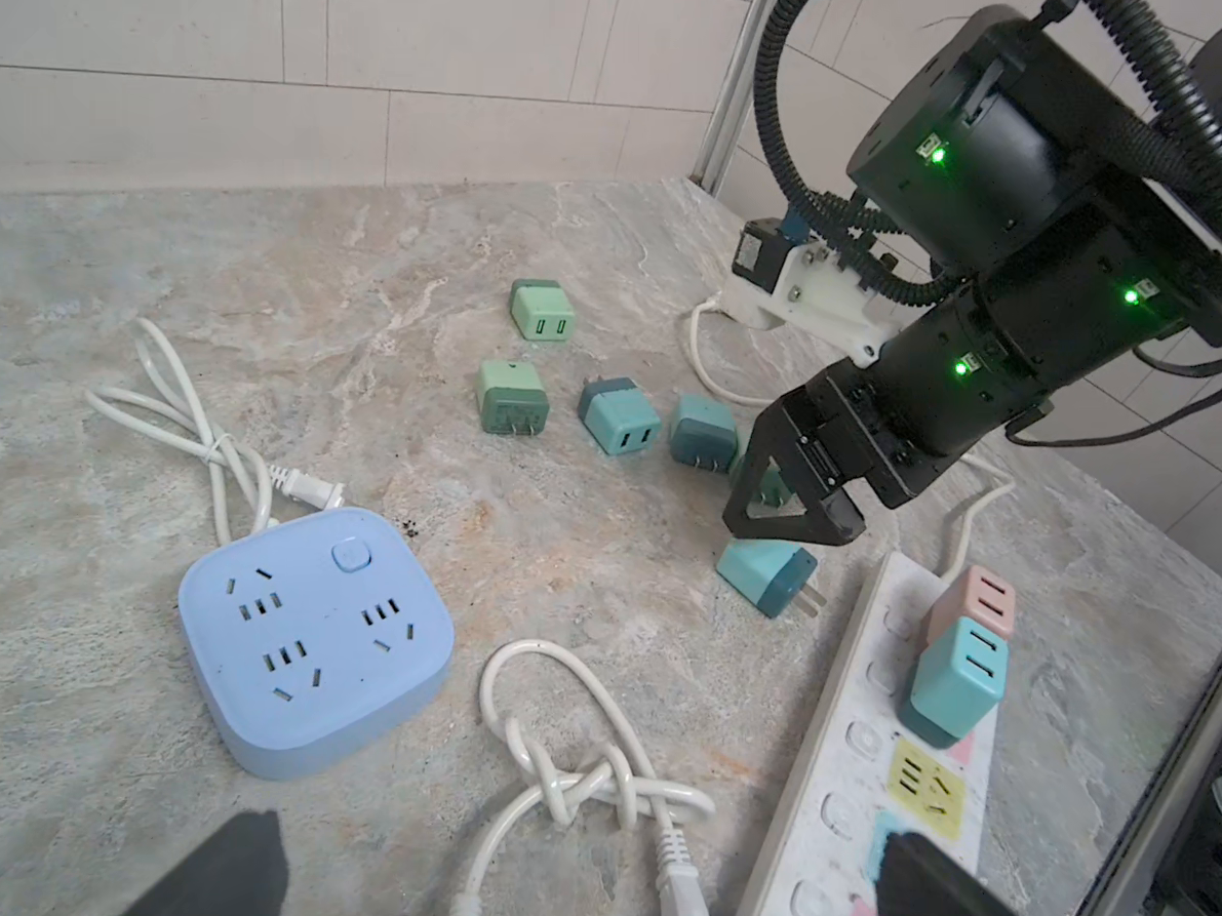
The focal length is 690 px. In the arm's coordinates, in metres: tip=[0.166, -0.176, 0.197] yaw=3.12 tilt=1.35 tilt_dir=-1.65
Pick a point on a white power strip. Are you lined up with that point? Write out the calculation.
White power strip: at (877, 783)
Where the gripper would land if it went straight down: below the image
Error right in the image ≈ 0.186 m
Error up in the image ≈ 0.108 m
Image right, in the arm's axes = (cos(yaw), sin(yaw)) = (cos(3.12), sin(3.12)) = (-1.000, 0.022)
Image up, in the arm's axes = (-sin(yaw), cos(yaw)) = (-0.022, -1.000)
Move = error right × image right + error up × image up = 0.186 × (-1.000, 0.022) + 0.108 × (-0.022, -1.000) = (-0.188, -0.104) m
Target = tip + move = (0.166, -0.176) + (-0.188, -0.104) = (-0.022, -0.280) m
Length of the move = √((-0.188)² + (-0.104)²) = 0.215 m
Lined up (within 0.02 m)? 0.215 ≥ 0.02, so no
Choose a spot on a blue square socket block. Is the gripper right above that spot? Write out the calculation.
Blue square socket block: at (317, 621)
Where the gripper would land if it went straight down: below the image
Error right in the image ≈ -0.069 m
Error up in the image ≈ 0.144 m
Image right, in the arm's axes = (cos(yaw), sin(yaw)) = (cos(3.12), sin(3.12)) = (-1.000, 0.022)
Image up, in the arm's axes = (-sin(yaw), cos(yaw)) = (-0.022, -1.000)
Move = error right × image right + error up × image up = -0.069 × (-1.000, 0.022) + 0.144 × (-0.022, -1.000) = (0.066, -0.146) m
Target = tip + move = (0.166, -0.176) + (0.066, -0.146) = (0.232, -0.322) m
Length of the move = √(0.066² + (-0.146)²) = 0.160 m
Lined up (within 0.02 m)? 0.160 ≥ 0.02, so no
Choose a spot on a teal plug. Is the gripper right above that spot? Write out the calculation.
Teal plug: at (769, 569)
Where the gripper would land if it went straight down: below the image
Error right in the image ≈ 0.160 m
Error up in the image ≈ 0.224 m
Image right, in the arm's axes = (cos(yaw), sin(yaw)) = (cos(3.12), sin(3.12)) = (-1.000, 0.022)
Image up, in the arm's axes = (-sin(yaw), cos(yaw)) = (-0.022, -1.000)
Move = error right × image right + error up × image up = 0.160 × (-1.000, 0.022) + 0.224 × (-0.022, -1.000) = (-0.165, -0.220) m
Target = tip + move = (0.166, -0.176) + (-0.165, -0.220) = (0.001, -0.396) m
Length of the move = √((-0.165)² + (-0.220)²) = 0.275 m
Lined up (within 0.02 m)? 0.275 ≥ 0.02, so no
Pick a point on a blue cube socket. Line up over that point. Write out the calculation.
Blue cube socket: at (959, 667)
Where the gripper would land if it went straight down: below the image
Error right in the image ≈ 0.212 m
Error up in the image ≈ 0.140 m
Image right, in the arm's axes = (cos(yaw), sin(yaw)) = (cos(3.12), sin(3.12)) = (-1.000, 0.022)
Image up, in the arm's axes = (-sin(yaw), cos(yaw)) = (-0.022, -1.000)
Move = error right × image right + error up × image up = 0.212 × (-1.000, 0.022) + 0.140 × (-0.022, -1.000) = (-0.215, -0.135) m
Target = tip + move = (0.166, -0.176) + (-0.215, -0.135) = (-0.049, -0.311) m
Length of the move = √((-0.215)² + (-0.135)²) = 0.254 m
Already lined up (within 0.02 m)? 0.254 ≥ 0.02, so no
